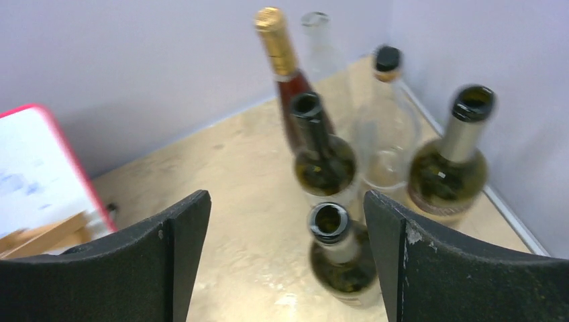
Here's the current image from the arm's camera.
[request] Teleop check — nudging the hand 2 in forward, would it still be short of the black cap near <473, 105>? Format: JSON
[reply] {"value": true}
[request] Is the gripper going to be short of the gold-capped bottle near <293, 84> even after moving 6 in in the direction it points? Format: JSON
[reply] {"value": true}
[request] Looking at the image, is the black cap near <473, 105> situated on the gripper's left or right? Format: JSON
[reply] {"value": "right"}
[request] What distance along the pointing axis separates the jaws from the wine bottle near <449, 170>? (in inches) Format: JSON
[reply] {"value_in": 3.3}
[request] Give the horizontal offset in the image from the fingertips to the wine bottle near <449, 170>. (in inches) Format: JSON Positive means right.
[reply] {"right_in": 5.9}
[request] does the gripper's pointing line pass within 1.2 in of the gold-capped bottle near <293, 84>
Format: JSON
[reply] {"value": false}
